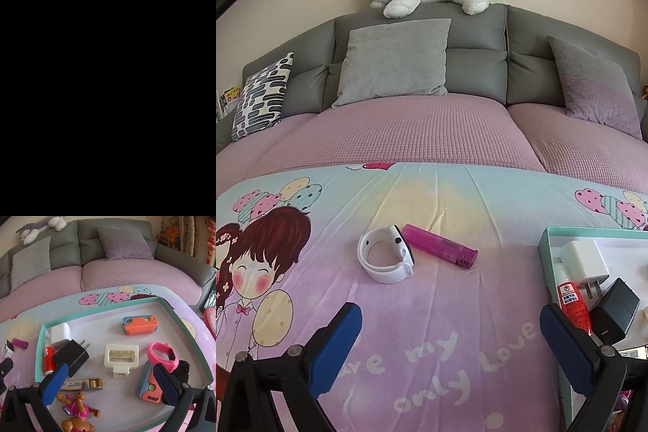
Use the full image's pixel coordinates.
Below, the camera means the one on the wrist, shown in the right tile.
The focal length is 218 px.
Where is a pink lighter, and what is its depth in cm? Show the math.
Pixel: (440, 248)
Endpoints: (434, 256), (441, 236)
Size in the image = sqrt((441 - 434)^2 + (256 - 236)^2) = 21 px
Actual size: about 2.1 cm
Depth = focal length * actual size / size in the image = 218 * 2.1 / 21 = 21.8 cm
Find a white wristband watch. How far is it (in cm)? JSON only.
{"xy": [387, 255], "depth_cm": 21.2}
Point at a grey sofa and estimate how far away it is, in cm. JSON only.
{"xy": [476, 60], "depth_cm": 61.3}
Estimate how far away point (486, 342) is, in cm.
16.1
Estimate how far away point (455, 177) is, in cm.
29.2
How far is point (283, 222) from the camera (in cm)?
23.0
